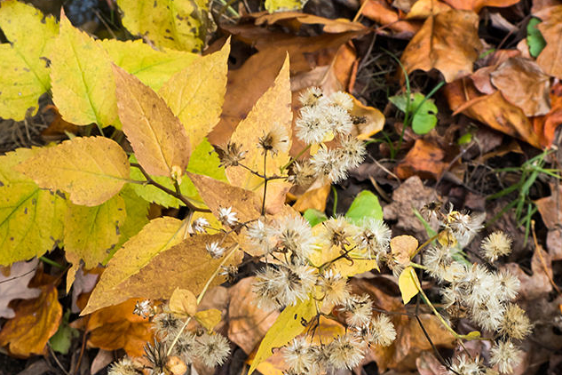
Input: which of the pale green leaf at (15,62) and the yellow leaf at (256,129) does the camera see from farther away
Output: pale green leaf
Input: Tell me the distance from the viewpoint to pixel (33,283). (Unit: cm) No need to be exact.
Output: 29
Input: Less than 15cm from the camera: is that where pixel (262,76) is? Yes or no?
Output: No.
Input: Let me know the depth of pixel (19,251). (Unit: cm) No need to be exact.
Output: 22
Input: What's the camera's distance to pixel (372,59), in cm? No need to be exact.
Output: 30
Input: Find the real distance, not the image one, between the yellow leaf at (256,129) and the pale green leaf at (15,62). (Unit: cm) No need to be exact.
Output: 13
